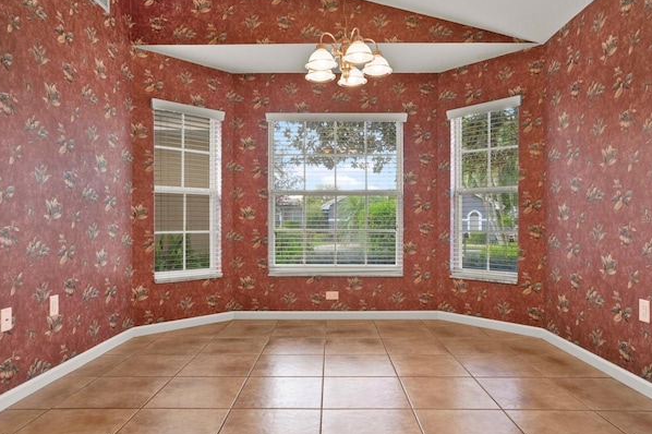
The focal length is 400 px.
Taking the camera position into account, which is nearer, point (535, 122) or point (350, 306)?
point (535, 122)

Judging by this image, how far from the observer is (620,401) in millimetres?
2293

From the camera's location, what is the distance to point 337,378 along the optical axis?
8.60 feet

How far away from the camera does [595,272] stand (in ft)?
9.36

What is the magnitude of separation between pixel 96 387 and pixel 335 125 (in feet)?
10.2

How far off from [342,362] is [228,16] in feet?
10.2

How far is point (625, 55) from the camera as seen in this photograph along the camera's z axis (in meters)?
2.58

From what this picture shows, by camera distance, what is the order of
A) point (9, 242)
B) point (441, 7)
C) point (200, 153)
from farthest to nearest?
point (200, 153), point (441, 7), point (9, 242)

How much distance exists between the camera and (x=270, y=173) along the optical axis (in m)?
4.27

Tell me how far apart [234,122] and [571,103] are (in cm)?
312

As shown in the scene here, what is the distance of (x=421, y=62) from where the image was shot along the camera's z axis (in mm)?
3918

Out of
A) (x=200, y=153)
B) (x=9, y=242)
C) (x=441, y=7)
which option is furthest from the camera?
(x=200, y=153)

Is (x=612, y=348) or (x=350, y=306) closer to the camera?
(x=612, y=348)

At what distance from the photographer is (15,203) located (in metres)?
2.35

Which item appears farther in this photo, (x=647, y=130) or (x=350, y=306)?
(x=350, y=306)

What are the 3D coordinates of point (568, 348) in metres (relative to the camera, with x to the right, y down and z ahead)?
(1.93, 1.04, 3.14)

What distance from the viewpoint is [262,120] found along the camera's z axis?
13.9ft

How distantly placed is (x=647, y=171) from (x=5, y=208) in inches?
148

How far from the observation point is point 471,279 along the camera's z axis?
3.99 m

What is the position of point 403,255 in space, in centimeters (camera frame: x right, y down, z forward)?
(84, 42, 426)

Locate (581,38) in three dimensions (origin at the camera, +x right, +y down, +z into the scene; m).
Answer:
(1.95, -1.36, 3.02)

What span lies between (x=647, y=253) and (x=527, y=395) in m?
1.13

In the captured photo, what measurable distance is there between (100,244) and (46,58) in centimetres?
137
